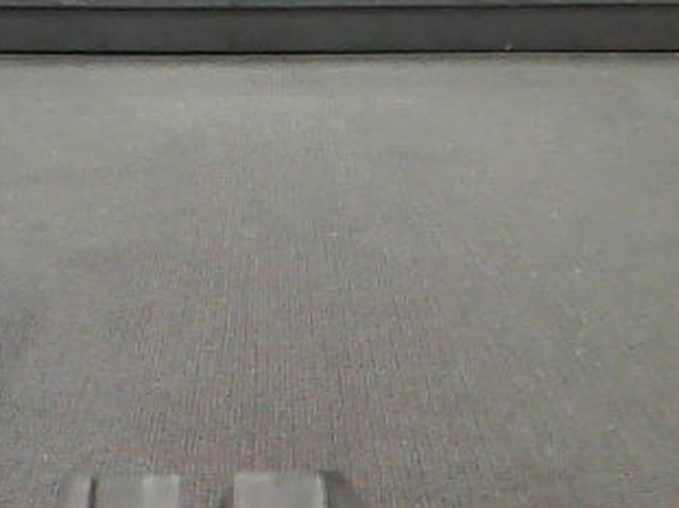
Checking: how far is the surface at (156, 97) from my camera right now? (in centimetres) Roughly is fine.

Approximately 80 centimetres.

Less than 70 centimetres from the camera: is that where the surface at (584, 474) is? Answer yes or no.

Yes.

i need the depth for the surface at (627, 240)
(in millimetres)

Approximately 585 millimetres.

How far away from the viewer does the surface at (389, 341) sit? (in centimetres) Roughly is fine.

Approximately 48 centimetres.

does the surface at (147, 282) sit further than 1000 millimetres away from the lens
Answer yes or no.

No.

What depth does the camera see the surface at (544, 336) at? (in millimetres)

Approximately 484 millimetres.

